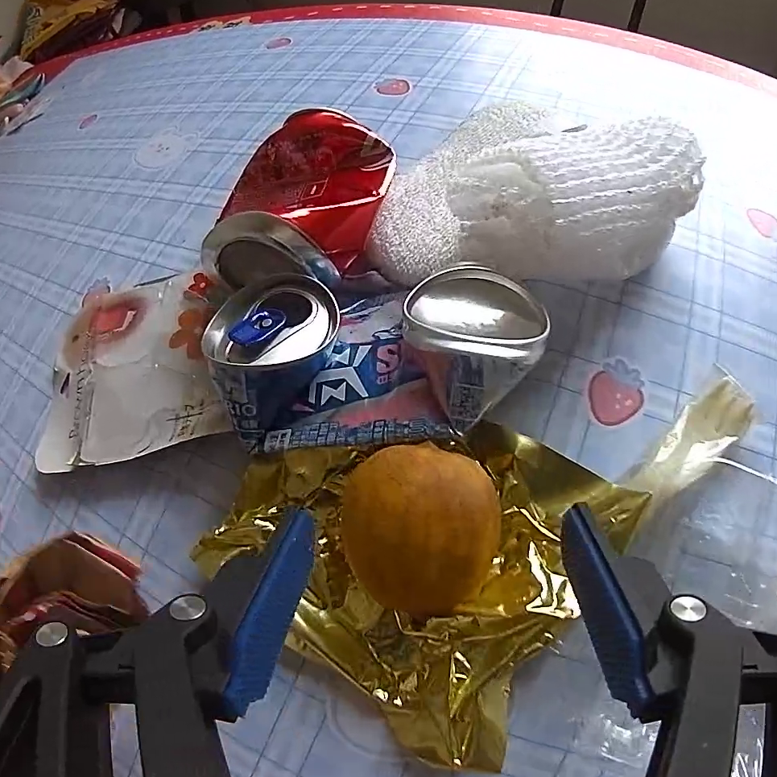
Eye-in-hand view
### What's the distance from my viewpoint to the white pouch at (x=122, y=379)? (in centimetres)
21.2

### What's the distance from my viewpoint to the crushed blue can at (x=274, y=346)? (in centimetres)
17.2

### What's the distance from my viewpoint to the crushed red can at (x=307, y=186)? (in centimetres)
22.3

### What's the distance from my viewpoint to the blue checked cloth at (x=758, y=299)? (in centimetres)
21.2

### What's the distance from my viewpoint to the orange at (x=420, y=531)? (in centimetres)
13.1

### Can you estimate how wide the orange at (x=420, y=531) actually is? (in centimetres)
4.8

